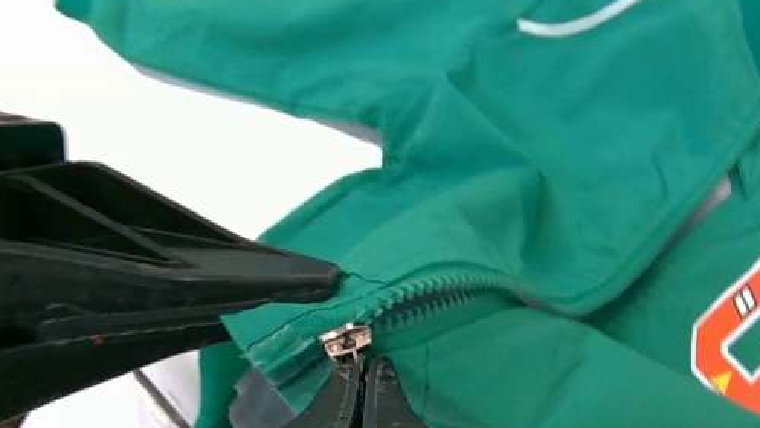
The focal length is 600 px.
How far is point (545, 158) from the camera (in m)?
0.373
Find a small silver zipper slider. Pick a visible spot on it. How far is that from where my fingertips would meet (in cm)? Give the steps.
Where the fingertips would meet: pixel (366, 370), depth ≈ 14.9 cm
Small silver zipper slider: pixel (345, 340), depth ≈ 14.6 cm
Forward = object depth − fingertip depth = 14.6 − 14.9 = -0.3 cm
Right of the fingertips ≈ -0.5 cm
Down from the fingertips ≈ -0.8 cm
Distance = √(forward² + right² + down²) = √((-0.3)² + (-0.5)² + (-0.8)²) = 1.0 cm
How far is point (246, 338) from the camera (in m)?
0.140
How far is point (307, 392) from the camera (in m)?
0.145
